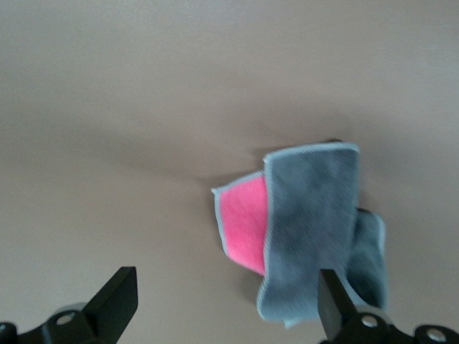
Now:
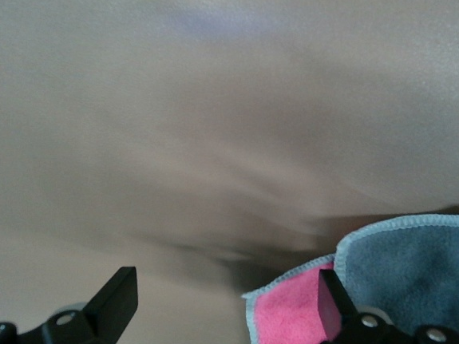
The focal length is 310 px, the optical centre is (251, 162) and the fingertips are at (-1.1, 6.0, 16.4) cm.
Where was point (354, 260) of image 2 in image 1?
[276, 173]
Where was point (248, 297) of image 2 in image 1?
[215, 192]
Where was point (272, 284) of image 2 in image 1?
[228, 185]
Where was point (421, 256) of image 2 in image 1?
[313, 168]
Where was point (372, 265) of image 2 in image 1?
[287, 175]
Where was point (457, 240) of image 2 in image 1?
[331, 157]
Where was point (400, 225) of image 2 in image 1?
[301, 150]
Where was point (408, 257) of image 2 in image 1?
[306, 169]
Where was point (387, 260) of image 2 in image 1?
[295, 172]
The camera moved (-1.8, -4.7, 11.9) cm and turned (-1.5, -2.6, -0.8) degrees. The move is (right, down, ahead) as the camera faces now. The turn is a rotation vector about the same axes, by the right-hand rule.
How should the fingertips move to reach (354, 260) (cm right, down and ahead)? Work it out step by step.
Same point in image 1: (276, 173)
Lens distortion: small
Without the rotation = (276, 173) rotated by (1.5, 2.6, 0.8) degrees = (290, 165)
Disparity in y = 165 - 260 = -95 px
Pixels from centre = 165 - 162 = 3 px
Depth = (focal length * move down - pixels from centre * move ahead) / disparity = (310 * (-4.7) - 3 * 11.9) / (-95) = (-1457 - 35.7) / (-95) = -1492.7 / (-95) = 15.7 cm
Right of the camera = (x - centre x) * depth / focal length = (354 - 251) * 15.7 / 310 = 5.2 cm
Down from the camera = (y - centre y) * depth / focal length = (260 - 162) * 15.7 / 310 = 5.0 cm
From the fingertips = (right, down, depth) - fingertips = (5.2, 5.0, 15.7) - (-1.1, 6.0, 16.4) = (6.3, -1.0, -0.7) cm
Would closing now pinch that exact spot? no
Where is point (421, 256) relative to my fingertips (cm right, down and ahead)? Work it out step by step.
Same point in image 1: (313, 168)
Lens distortion: small
Without the rotation = (313, 168) rotated by (1.5, 2.6, 0.8) degrees = (328, 161)
Disparity in y = 161 - 256 = -95 px
Pixels from centre = 161 - 162 = -1 px
Depth = (focal length * move down - pixels from centre * move ahead) / disparity = (310 * (-4.7) - (-1) * 11.9) / (-95) = (-1457 - (-11.9)) / (-95) = -1445.1 / (-95) = 15.2 cm
Right of the camera = (x - centre x) * depth / focal length = (421 - 251) * 15.2 / 310 = 8.3 cm
Down from the camera = (y - centre y) * depth / focal length = (256 - 162) * 15.2 / 310 = 4.6 cm
From the fingertips = (right, down, depth) - fingertips = (8.3, 4.6, 15.2) - (-1.1, 6.0, 16.4) = (9.4, -1.4, -1.2) cm
Would closing now pinch that exact spot? no
